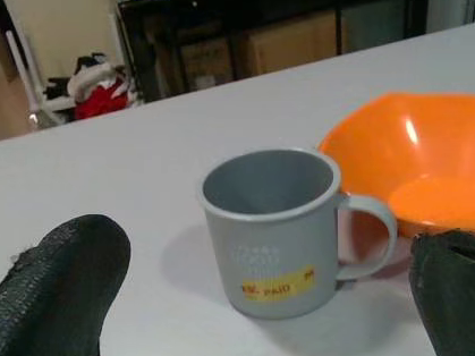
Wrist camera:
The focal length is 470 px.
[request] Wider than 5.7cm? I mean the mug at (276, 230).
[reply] Yes
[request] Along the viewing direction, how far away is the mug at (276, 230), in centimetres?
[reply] 23.9cm
